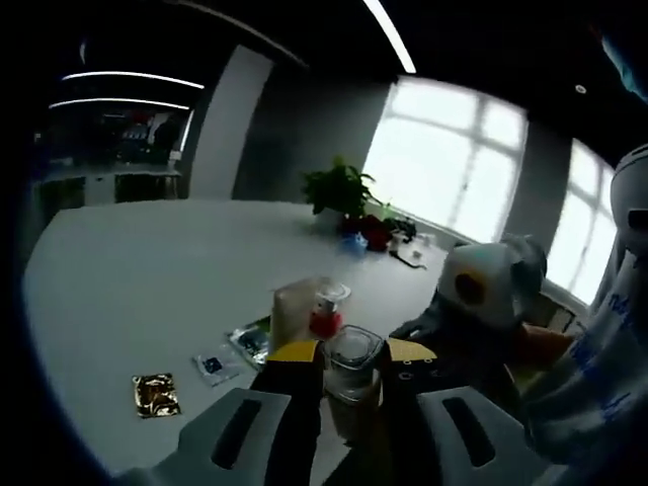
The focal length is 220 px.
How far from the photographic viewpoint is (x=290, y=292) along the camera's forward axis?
0.500ft

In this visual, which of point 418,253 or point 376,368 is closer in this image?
point 376,368

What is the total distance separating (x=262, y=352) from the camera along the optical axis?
0.282m

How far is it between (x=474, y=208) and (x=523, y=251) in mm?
2219

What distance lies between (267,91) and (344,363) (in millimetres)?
4089

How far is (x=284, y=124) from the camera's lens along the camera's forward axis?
2721mm

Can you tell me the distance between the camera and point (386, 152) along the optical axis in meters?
2.245

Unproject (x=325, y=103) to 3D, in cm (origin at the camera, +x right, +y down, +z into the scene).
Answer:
(-27.1, -198.9, 242.1)

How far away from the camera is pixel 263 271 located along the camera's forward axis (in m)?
0.514

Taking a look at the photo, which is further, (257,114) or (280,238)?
(257,114)

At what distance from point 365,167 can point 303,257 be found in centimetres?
200.0

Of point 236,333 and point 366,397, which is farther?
point 236,333

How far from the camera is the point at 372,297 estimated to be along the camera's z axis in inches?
22.53

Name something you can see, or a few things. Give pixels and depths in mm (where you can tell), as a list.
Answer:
- potted green plant (339, 187): 987 mm
- small pale sachet (215, 365): 226 mm
- yellow ring (473, 288)
- gold foil sachet (154, 395)

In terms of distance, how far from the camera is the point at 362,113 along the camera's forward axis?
7.368 feet

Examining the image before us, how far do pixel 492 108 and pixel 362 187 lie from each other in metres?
2.106

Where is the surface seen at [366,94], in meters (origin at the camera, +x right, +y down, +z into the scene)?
(0.260, -1.959, 2.183)

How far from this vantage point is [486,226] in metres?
1.891
